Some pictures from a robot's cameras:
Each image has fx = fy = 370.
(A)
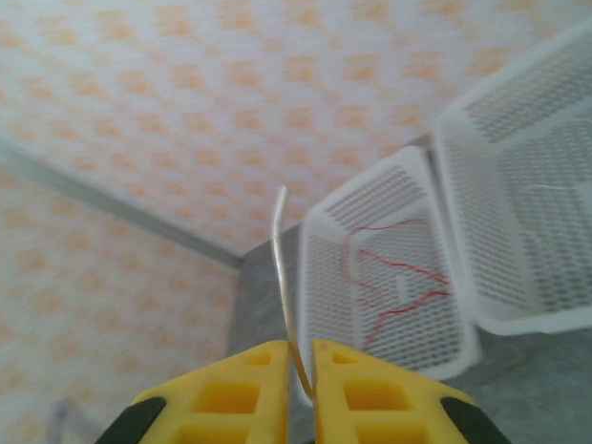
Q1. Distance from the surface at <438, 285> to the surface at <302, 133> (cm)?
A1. approximately 35.5 cm

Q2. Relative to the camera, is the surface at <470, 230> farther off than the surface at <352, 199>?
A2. no

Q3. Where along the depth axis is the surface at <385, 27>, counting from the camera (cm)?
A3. approximately 51.5 cm

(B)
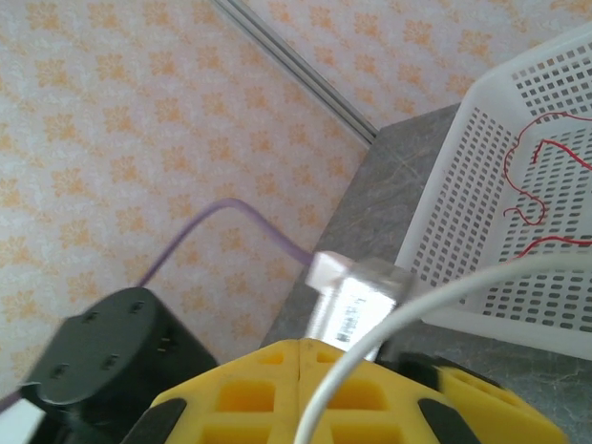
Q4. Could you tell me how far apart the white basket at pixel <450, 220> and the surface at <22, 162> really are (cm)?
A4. approximately 67.1 cm

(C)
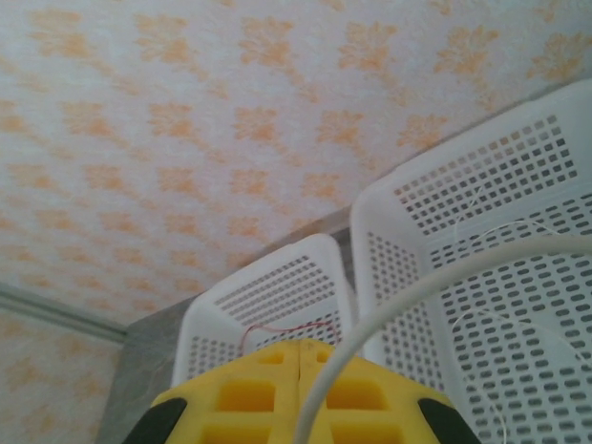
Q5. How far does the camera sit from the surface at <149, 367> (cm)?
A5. approximately 71.6 cm

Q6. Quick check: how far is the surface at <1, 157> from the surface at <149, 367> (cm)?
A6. approximately 44.8 cm

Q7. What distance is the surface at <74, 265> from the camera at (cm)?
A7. approximately 65.7 cm

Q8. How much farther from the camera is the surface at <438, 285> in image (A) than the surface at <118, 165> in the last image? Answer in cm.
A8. 7.7 cm

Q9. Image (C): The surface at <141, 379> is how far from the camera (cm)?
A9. approximately 71.3 cm

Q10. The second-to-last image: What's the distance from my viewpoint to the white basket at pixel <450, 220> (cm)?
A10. approximately 43.7 cm

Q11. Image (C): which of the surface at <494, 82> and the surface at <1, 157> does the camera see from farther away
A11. the surface at <1, 157>

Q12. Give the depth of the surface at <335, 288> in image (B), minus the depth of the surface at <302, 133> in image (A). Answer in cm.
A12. -52.3 cm

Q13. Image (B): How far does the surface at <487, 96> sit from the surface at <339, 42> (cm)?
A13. approximately 34.8 cm

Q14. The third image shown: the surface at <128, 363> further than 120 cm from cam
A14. no

